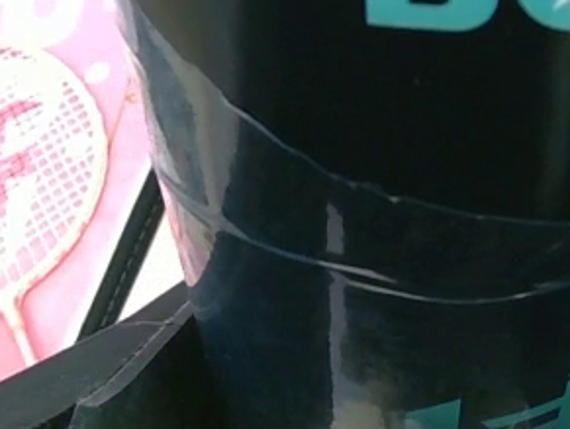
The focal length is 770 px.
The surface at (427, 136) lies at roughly 2 inches from the camera.
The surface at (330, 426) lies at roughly 4 inches from the camera.
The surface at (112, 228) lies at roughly 20 inches from the camera.
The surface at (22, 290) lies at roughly 20 inches from the camera.
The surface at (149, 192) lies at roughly 20 inches from the camera.
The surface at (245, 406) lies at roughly 4 inches from the camera.
